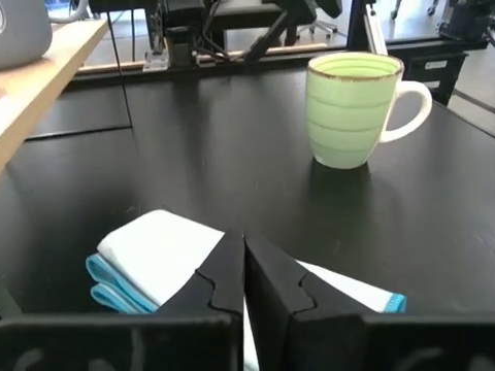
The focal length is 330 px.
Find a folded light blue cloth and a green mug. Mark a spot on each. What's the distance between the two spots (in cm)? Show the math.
Folded light blue cloth: at (158, 253), depth ≈ 25.9 cm
Green mug: at (355, 108), depth ≈ 30.9 cm
Gap in the image plane ≈ 21.5 cm
Depth gap = 30.9 - 25.9 = 5.0 cm
Distance = √(gap in the image plane² + depth gap²) = √(21.5² + 5.0²) = 22.1 cm
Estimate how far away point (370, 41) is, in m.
0.635
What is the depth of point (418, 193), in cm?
31.8
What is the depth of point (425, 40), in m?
0.722
